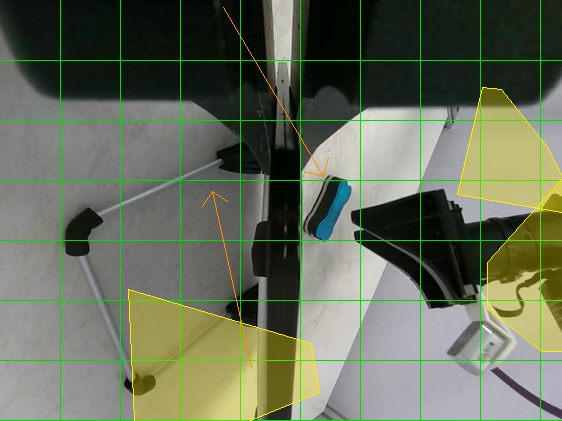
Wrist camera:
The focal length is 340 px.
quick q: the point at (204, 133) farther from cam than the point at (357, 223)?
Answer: no
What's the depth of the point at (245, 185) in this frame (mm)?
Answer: 278 mm
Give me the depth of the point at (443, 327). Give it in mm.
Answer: 704 mm
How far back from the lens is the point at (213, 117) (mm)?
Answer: 230 mm
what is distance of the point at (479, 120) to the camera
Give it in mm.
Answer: 766 mm
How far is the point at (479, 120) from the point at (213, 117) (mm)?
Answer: 740 mm
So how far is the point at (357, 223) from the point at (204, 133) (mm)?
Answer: 179 mm
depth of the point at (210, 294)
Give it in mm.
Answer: 288 mm
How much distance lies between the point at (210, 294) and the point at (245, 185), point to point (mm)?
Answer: 97 mm
